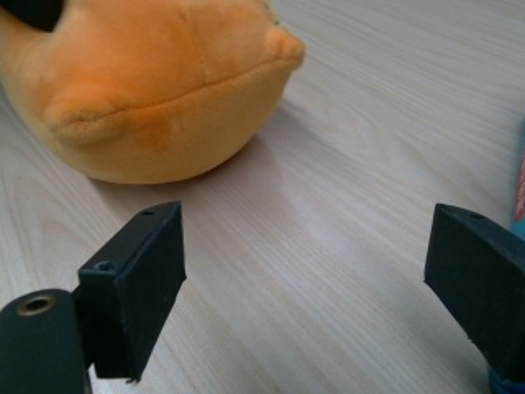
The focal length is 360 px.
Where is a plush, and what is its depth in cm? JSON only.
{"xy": [143, 87], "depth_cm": 13.7}
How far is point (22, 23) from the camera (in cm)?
14.8
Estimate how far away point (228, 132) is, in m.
0.169
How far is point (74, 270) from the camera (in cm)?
16.2
